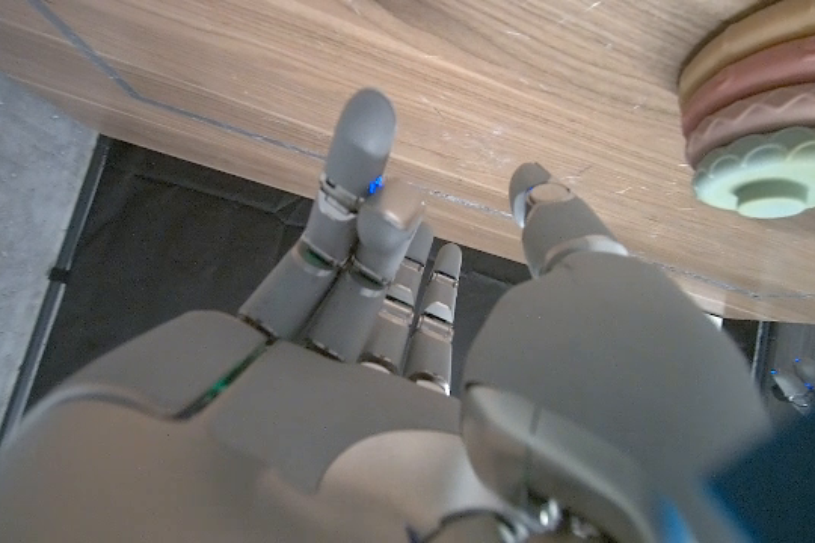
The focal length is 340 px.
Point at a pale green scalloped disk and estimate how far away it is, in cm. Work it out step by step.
Position in the image: (790, 171)
Edge pixels: (779, 131), (795, 212)
Size in the image = sqrt((795 - 779)^2 + (212 - 131)^2) = 83 px
Real size ≈ 4.0 cm
Depth = focal length * real size / size in the image = 340 * 4.0 / 83 = 16.4 cm
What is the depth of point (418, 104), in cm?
30.5
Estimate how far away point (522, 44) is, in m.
0.22
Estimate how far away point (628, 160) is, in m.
0.30
